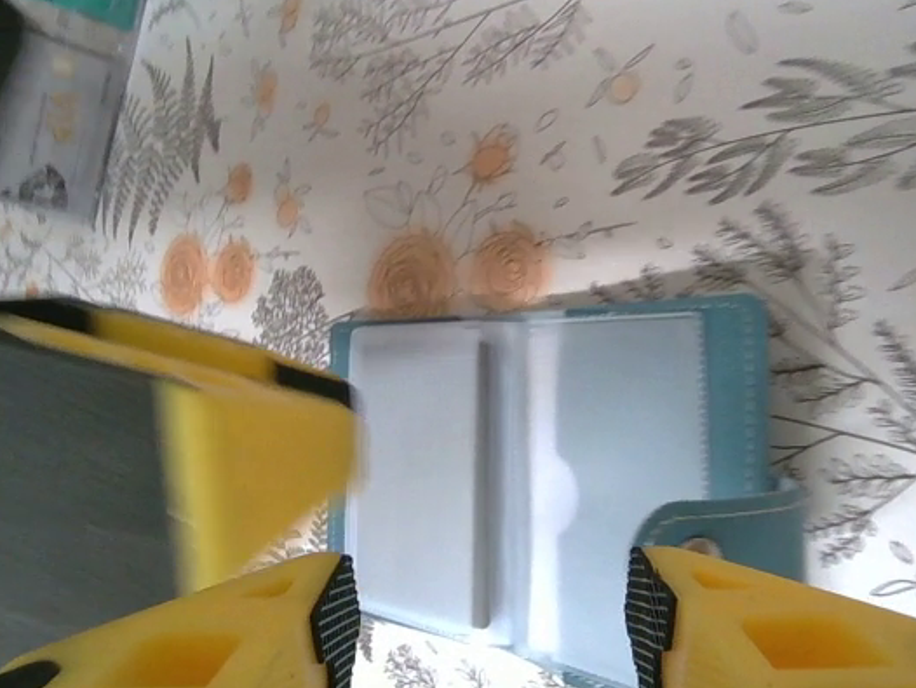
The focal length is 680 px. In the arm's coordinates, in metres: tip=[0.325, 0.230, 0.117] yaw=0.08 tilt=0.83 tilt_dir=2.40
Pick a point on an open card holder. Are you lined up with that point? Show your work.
Open card holder: at (549, 462)
Going straight down, the gripper lands at: (707, 505)
Gap right in the image ~ -0.048 m
Gap up in the image ~ 0.008 m
Image right, in the arm's axes = (cos(yaw), sin(yaw)) = (cos(0.08), sin(0.08)) = (0.997, 0.080)
Image up, in the arm's axes = (-sin(yaw), cos(yaw)) = (-0.080, 0.997)
Move = gap right * image right + gap up * image up = -0.048 * (0.997, 0.080) + 0.008 * (-0.080, 0.997) = (-0.048, 0.004) m
New position = tip + move = (0.325, 0.230) + (-0.048, 0.004) = (0.277, 0.234) m
Length of the move = sqrt((-0.048)**2 + 0.004**2) = 0.048 m
Lined up (within 0.02 m)? 0.048 >= 0.02, so no
